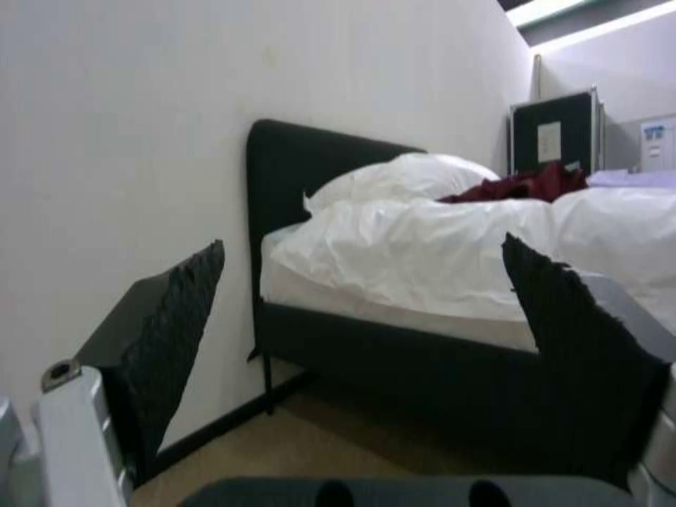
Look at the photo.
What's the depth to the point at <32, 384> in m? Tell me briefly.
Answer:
The camera is 0.74m from the point at <32, 384>.
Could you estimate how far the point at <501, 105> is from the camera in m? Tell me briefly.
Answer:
Roughly 3.24m from the viewpoint.
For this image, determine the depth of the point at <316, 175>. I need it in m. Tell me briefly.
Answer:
Roughly 1.28m from the viewpoint.
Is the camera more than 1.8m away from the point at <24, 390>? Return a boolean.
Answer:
false
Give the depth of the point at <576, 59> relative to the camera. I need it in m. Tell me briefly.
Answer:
It's about 3.73m away.
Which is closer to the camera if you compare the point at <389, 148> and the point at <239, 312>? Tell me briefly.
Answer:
The point at <239, 312> is closer.
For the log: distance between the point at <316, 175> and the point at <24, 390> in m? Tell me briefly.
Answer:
Close to 0.92m.
